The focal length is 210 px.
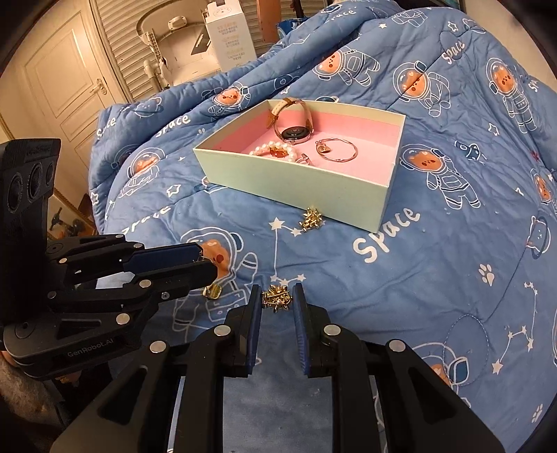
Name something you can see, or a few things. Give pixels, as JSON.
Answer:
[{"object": "white carton", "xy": [228, 35]}, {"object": "panelled door", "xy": [66, 80]}]

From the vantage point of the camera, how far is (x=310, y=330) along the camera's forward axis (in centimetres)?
8.2

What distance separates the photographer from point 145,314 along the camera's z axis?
0.086 meters

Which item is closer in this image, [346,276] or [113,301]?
[113,301]

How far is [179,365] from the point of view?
62mm

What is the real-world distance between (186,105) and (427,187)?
1.349 ft

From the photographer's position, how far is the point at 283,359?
0.119 metres

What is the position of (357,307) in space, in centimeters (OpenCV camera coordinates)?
(5.3, 4.8, 13.0)

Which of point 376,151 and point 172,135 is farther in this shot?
point 172,135

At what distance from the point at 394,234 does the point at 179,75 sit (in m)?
1.386

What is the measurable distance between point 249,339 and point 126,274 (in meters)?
0.169

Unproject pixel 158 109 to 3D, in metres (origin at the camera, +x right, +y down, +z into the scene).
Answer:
(-0.221, -0.233, 0.300)

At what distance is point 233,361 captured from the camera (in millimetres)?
66

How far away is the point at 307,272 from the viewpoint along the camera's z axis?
0.153 meters

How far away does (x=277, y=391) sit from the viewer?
0.347 ft

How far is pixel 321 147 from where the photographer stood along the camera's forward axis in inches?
9.54

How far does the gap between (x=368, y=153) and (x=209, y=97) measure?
0.319 metres

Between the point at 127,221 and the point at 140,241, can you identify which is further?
the point at 127,221
